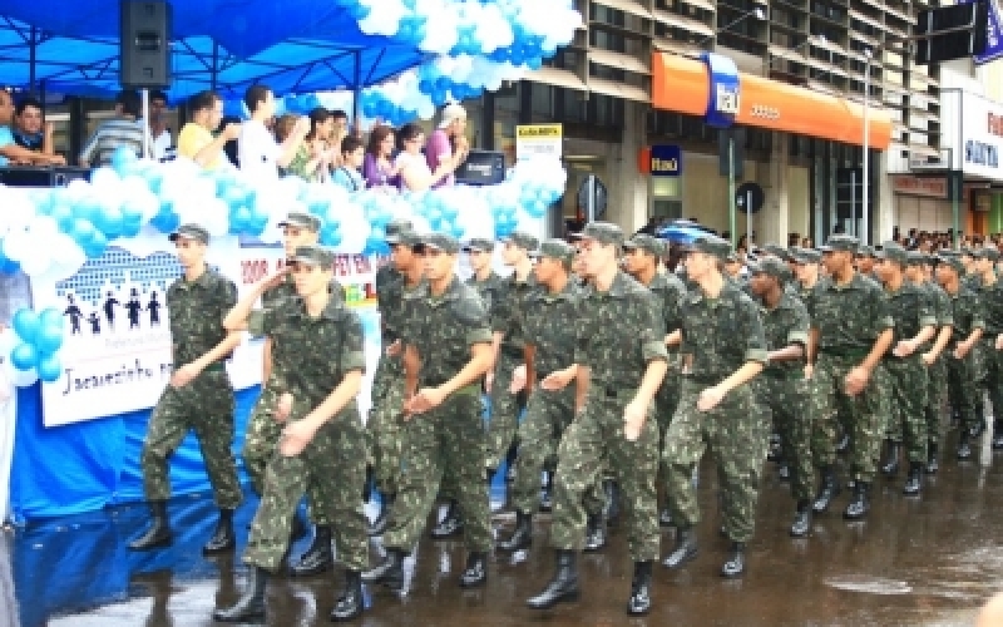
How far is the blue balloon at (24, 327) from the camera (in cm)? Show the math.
Edge pixels: (26, 307), (26, 341)
Real size ≈ 20.9 cm
Apparent size = 341 - 307 = 34 px
Focal length ≈ 1390 px
Depth = focal length · real size / apparent size = 1390 · 20.9 / 34 = 854.4 cm
